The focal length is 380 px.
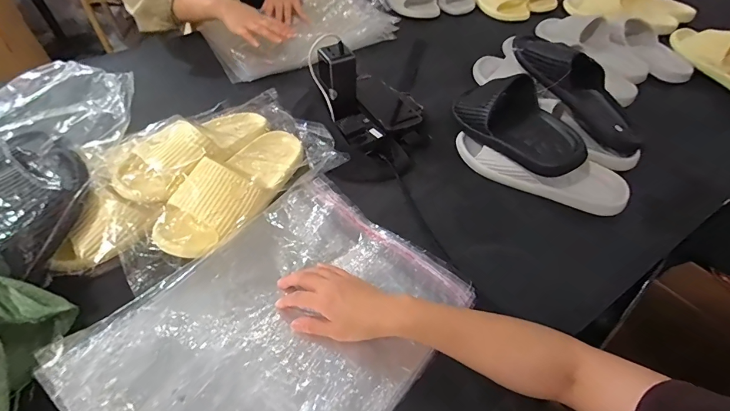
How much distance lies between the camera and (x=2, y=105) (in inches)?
21.19

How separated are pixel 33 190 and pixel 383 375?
473mm

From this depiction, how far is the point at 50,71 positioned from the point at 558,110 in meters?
0.833

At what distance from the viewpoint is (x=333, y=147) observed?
0.624 metres

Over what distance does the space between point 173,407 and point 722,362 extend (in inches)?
56.20

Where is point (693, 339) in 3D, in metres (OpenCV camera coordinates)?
(0.958, 0.390, 1.106)

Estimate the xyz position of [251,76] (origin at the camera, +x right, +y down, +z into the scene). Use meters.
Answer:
(-0.240, -0.274, 0.804)

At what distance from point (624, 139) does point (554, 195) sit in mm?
175

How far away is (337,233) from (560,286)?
31.1 centimetres

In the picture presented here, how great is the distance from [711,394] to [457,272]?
0.258m

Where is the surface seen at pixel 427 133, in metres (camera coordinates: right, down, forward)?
(0.114, -0.132, 0.698)

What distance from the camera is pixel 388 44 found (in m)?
0.915

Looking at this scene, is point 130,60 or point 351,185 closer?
point 351,185

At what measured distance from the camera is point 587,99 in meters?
0.653

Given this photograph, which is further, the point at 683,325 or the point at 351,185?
the point at 683,325

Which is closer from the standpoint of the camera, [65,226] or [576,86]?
[65,226]

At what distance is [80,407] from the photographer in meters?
0.364

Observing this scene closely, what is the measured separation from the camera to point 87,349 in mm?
407

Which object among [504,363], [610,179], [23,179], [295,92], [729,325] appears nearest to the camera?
[504,363]

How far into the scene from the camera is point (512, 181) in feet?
1.993

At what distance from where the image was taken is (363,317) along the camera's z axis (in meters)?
0.421

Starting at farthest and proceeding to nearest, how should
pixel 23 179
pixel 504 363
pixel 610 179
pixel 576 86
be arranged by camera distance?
pixel 576 86, pixel 610 179, pixel 23 179, pixel 504 363

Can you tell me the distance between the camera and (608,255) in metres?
0.544
